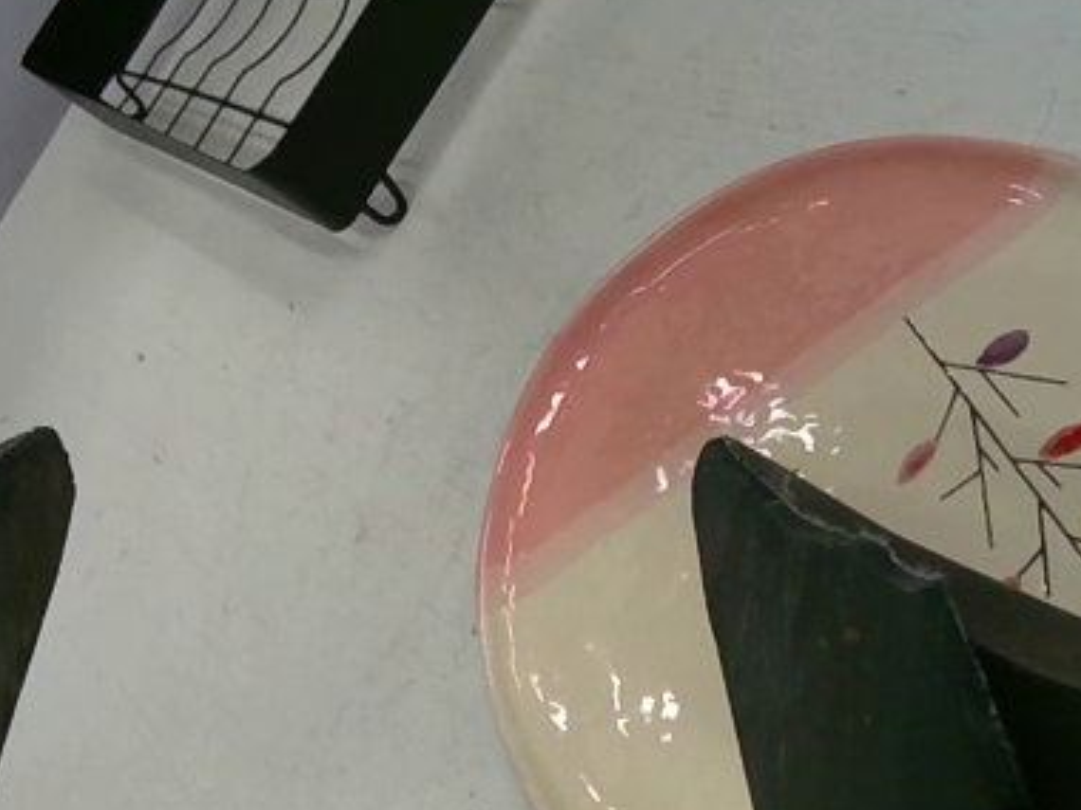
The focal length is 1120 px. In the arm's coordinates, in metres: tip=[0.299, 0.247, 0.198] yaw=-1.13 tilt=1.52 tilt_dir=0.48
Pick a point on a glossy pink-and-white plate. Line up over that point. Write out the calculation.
Glossy pink-and-white plate: pixel (977, 336)
Spot straight below the gripper: (872, 751)
Offset right in the image ≈ 0.054 m
Offset up in the image ≈ 0.083 m
Image right, in the arm's axes = (cos(yaw), sin(yaw)) = (cos(-1.13), sin(-1.13)) = (0.427, -0.904)
Image up, in the arm's axes = (-sin(yaw), cos(yaw)) = (0.904, 0.427)
Move = offset right × image right + offset up × image up = 0.054 × (0.427, -0.904) + 0.083 × (0.904, 0.427) = (0.098, -0.013) m
Target = tip + move = (0.299, 0.247) + (0.098, -0.013) = (0.397, 0.234) m
Distance to move = √(0.098² + (-0.013)²) = 0.099 m
Lined up already (within 0.02 m)? 0.099 ≥ 0.02, so no
